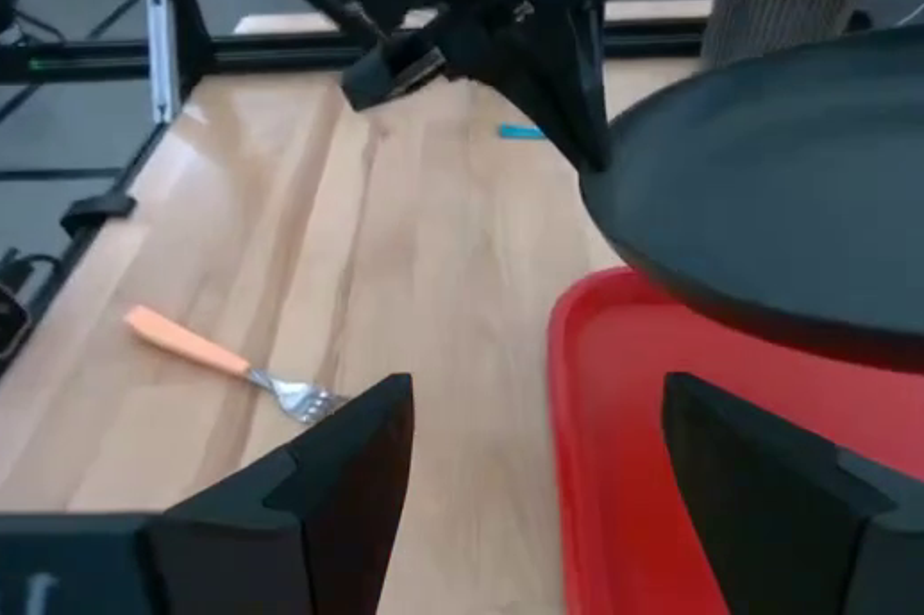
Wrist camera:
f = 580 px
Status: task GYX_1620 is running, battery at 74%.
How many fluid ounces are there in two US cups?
16 fluid ounces
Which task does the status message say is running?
GYX_1620
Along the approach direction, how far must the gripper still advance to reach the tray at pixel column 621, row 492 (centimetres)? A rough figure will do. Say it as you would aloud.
sixteen centimetres
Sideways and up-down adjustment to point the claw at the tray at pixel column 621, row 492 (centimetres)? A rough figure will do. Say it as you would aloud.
right: seven centimetres, down: fifteen centimetres
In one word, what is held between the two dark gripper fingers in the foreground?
Nothing
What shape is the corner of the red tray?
Rounded
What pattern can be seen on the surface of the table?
The table has light wood grain with some darker brown streaks.
